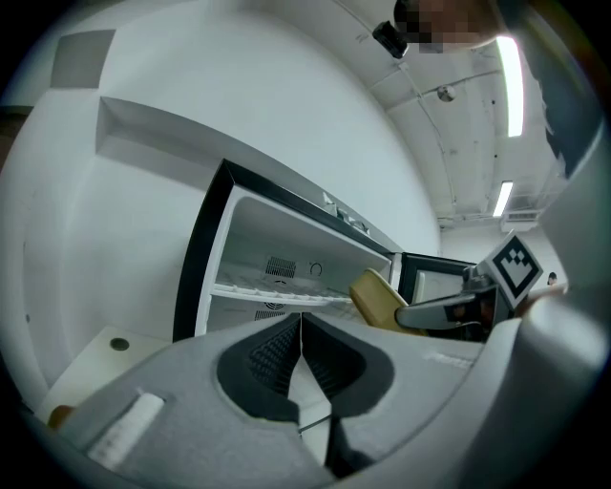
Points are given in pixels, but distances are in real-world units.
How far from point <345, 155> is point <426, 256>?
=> 62.2 centimetres
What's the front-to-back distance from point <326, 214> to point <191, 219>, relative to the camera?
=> 22.1 centimetres
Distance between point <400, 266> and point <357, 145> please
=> 78.0 centimetres
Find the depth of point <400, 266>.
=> 32.4 centimetres
